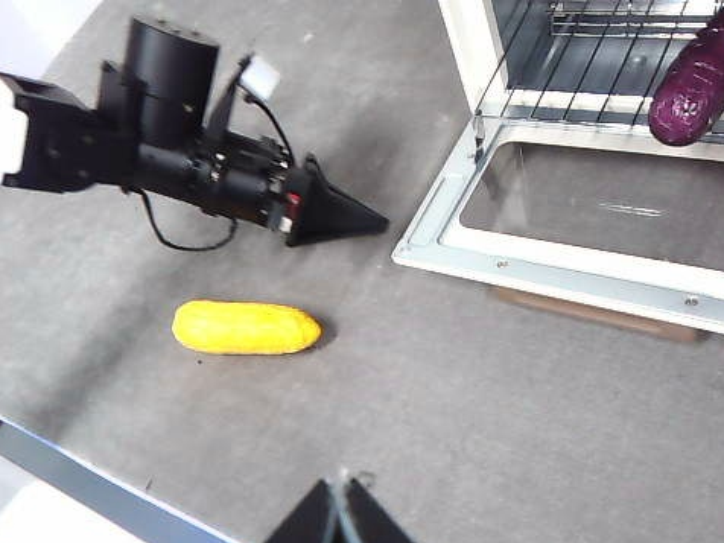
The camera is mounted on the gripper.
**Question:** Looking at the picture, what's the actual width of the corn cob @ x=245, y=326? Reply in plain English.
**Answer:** My estimate is 1.7 inches.

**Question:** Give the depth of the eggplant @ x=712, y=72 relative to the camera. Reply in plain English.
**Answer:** Depth: 15.2 inches.

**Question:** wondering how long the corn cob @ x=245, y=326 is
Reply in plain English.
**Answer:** Best guess, 5.1 inches.

